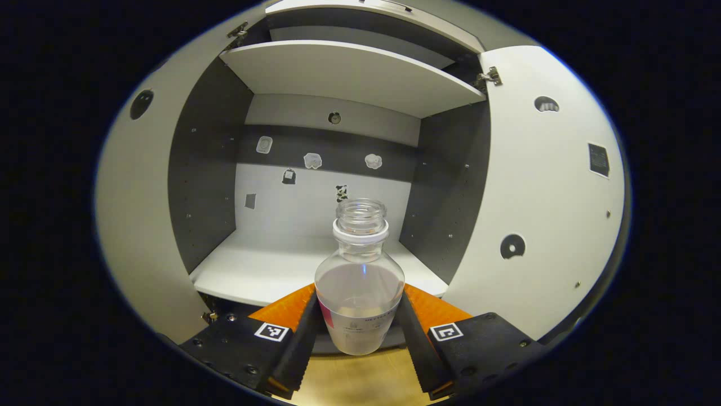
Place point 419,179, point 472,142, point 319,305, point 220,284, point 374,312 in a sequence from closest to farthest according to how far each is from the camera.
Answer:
point 374,312 → point 319,305 → point 220,284 → point 472,142 → point 419,179

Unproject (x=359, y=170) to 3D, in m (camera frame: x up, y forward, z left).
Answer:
(0.103, 0.442, 0.002)

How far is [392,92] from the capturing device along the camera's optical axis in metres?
0.317

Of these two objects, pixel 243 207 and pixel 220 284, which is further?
pixel 243 207

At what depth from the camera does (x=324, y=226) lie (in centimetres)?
46.5

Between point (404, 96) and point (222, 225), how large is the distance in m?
0.528

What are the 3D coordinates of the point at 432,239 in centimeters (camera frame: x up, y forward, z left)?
(-8.1, 36.1, -15.6)

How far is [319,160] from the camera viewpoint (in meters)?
0.415

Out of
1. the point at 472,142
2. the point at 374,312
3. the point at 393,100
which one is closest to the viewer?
the point at 374,312

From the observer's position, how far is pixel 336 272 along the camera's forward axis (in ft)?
0.331

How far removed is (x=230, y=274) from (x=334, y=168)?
1.149 feet

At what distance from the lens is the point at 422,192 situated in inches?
16.77

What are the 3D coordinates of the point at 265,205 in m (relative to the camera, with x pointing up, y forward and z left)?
(0.002, 0.415, 0.242)

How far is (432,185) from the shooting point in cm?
38.7

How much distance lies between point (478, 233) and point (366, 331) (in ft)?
0.759

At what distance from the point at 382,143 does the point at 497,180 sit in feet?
0.994

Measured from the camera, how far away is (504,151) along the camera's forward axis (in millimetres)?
194

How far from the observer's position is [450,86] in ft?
0.745

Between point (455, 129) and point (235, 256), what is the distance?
0.546 metres

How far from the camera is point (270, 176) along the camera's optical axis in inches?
15.70

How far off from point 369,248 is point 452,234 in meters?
0.270

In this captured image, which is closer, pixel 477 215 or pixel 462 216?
pixel 477 215

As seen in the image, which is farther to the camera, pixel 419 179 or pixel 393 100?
pixel 419 179
